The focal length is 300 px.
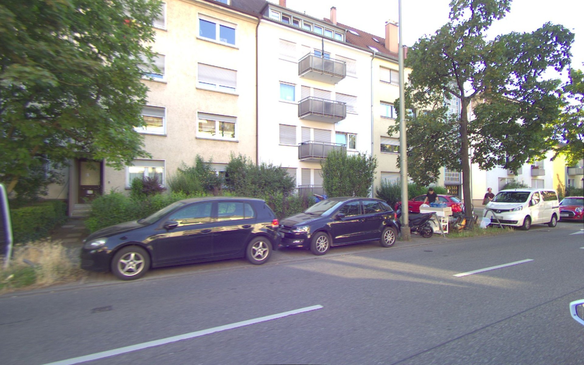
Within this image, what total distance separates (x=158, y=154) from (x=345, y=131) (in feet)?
43.3

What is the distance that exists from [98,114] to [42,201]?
5344mm

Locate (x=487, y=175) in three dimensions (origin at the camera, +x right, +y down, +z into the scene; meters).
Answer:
(21.53, -1.02, 33.31)

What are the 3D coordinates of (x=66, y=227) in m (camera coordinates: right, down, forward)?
(-8.54, 1.54, 11.23)

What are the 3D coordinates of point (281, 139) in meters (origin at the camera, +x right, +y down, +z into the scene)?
(-0.82, -2.87, 19.88)

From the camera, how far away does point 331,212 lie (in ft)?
26.9

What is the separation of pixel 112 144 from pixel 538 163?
4923 cm

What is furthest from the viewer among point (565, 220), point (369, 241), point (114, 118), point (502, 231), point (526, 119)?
point (565, 220)

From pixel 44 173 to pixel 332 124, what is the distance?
55.2ft

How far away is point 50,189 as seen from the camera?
13.7 meters

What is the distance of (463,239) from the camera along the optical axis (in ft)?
33.6

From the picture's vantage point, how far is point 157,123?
16.3 m

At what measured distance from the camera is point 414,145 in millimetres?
14994

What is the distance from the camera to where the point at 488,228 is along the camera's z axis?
1226 centimetres

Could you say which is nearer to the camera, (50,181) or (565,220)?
(50,181)

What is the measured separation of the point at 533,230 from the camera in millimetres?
12291

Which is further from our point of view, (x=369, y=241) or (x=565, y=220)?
(x=565, y=220)

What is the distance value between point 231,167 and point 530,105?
1291 cm

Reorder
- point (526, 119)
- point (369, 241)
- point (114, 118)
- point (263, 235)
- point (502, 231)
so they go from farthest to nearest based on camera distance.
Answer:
point (502, 231) > point (526, 119) > point (369, 241) > point (114, 118) > point (263, 235)

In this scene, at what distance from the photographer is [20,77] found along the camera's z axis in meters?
5.14

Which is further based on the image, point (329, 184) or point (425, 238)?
point (329, 184)

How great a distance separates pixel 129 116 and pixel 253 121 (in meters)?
10.2

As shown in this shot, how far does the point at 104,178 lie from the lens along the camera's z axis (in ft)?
48.2
